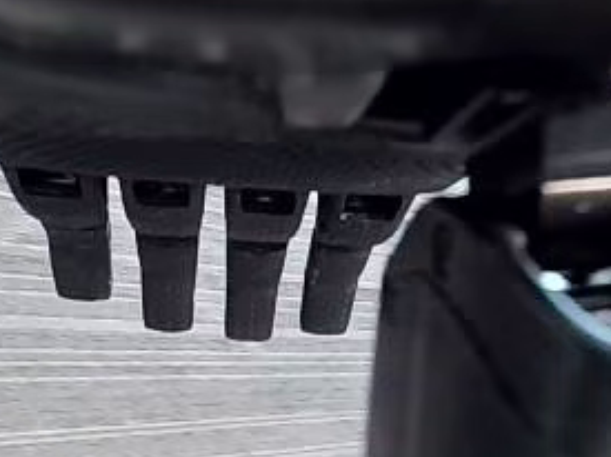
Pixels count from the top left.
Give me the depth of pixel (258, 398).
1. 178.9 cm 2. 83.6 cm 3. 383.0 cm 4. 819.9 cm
2. 83.6 cm

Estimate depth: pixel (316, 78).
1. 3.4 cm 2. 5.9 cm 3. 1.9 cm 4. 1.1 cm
2. 5.9 cm

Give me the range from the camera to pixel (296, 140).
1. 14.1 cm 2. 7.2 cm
2. 7.2 cm

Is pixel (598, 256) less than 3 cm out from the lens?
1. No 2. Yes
1. No

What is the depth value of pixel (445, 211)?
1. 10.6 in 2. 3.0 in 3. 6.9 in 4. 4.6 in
2. 3.0 in

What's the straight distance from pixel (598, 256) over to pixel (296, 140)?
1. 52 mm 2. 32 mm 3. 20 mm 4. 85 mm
2. 32 mm

